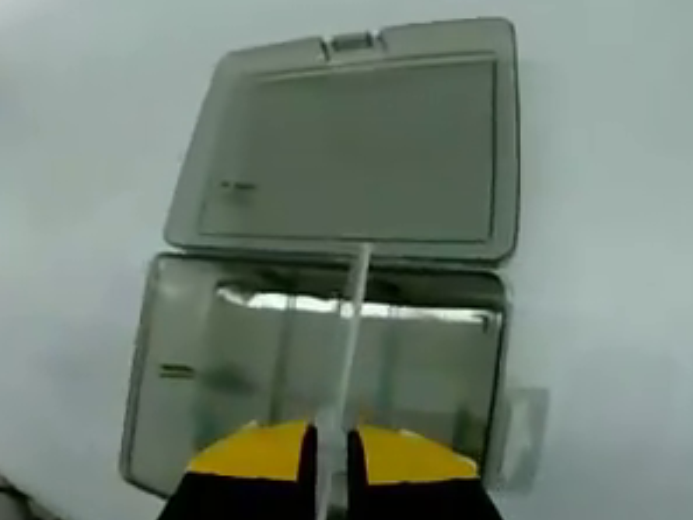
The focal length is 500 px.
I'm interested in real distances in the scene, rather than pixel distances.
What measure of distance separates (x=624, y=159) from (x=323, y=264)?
0.141m

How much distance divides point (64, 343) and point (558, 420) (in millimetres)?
304

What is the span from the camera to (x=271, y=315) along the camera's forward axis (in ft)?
0.792

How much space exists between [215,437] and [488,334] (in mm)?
145

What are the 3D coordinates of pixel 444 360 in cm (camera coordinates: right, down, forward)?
(4.2, 4.3, 20.6)

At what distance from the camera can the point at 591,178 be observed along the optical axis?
198 mm

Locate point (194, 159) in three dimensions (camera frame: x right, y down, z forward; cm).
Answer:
(-7.8, -5.1, 24.2)

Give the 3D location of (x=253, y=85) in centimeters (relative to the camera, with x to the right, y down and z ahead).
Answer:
(-5.0, -9.4, 25.1)

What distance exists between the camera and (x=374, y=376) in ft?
0.709

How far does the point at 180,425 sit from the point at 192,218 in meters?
0.107

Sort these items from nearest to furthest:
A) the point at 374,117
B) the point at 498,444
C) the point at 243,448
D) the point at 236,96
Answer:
the point at 243,448
the point at 498,444
the point at 374,117
the point at 236,96

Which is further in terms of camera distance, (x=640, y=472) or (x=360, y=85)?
(x=360, y=85)

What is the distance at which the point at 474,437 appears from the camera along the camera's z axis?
0.194m

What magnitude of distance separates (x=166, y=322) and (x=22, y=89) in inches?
14.94

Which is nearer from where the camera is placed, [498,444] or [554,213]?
[498,444]

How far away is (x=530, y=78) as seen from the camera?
21.9 cm

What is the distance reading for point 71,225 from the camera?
32.3cm

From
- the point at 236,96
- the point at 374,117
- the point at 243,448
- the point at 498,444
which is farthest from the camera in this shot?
the point at 236,96

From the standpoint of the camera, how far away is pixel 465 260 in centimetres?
17.4

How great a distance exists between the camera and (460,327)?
0.206 meters

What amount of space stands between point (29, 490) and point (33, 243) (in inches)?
7.76

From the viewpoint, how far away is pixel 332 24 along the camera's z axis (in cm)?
27.1

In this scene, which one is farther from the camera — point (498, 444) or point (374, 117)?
point (374, 117)
